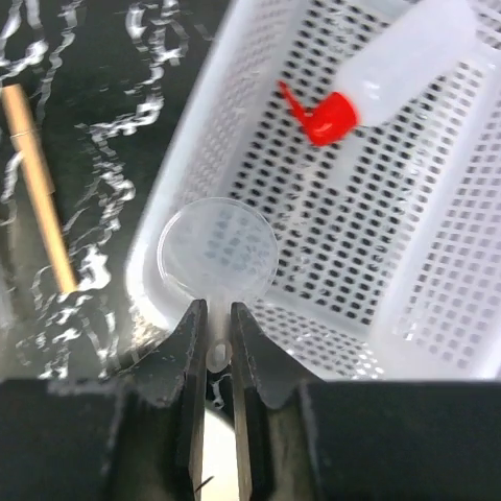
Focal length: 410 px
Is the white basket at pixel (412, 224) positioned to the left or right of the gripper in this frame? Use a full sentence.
The white basket at pixel (412, 224) is positioned to the gripper's right.
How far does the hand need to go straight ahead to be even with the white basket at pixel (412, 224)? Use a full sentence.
Measured along the approach axis, the fingertips are short of the white basket at pixel (412, 224) by 0.182 m.
